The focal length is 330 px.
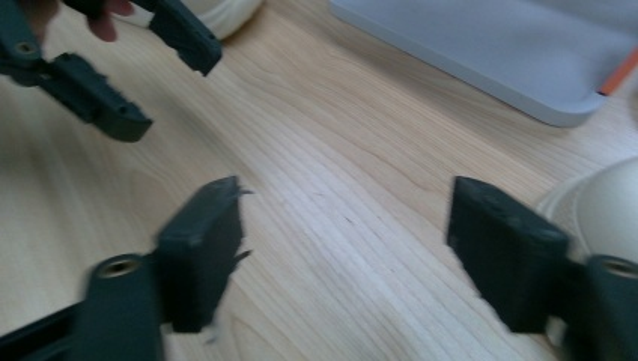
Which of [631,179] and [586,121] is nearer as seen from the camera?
[631,179]

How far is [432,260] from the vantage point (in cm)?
17.2

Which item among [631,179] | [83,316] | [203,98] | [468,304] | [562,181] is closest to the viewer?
[83,316]

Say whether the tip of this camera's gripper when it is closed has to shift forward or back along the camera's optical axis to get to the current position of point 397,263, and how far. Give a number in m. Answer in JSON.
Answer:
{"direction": "forward", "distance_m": 0.060}

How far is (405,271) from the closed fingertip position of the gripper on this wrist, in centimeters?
8.0

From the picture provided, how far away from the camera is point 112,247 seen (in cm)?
19.3

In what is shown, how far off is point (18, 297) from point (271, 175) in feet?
0.51

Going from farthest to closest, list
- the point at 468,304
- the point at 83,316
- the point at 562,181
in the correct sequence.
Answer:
the point at 562,181, the point at 468,304, the point at 83,316

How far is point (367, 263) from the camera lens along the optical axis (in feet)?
0.57

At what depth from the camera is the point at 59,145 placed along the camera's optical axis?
0.800 ft

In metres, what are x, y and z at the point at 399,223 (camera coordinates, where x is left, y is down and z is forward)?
(-0.046, 0.024, 0.185)

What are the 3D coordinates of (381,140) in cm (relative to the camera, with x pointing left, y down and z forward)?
(-4.2, -2.6, 21.9)

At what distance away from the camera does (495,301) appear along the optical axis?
0.08m

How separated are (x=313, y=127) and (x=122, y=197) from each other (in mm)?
135

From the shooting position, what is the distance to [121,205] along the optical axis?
0.684 ft

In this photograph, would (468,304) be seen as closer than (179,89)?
Yes

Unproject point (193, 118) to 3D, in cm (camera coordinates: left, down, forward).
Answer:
(9.4, -4.7, 24.7)

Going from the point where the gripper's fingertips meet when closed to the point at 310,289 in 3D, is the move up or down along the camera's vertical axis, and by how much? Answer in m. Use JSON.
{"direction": "down", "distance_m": 0.050}

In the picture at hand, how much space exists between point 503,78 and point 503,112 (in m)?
0.02

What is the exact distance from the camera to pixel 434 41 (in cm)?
25.7

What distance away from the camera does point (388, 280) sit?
168 mm

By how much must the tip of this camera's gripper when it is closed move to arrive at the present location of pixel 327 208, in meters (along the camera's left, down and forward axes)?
(0.003, 0.010, 0.082)

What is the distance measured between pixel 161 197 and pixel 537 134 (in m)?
0.25

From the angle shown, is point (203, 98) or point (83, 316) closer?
point (83, 316)

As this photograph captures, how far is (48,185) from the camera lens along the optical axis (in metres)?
0.22

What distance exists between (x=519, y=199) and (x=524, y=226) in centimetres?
13.9

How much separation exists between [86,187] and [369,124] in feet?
0.65
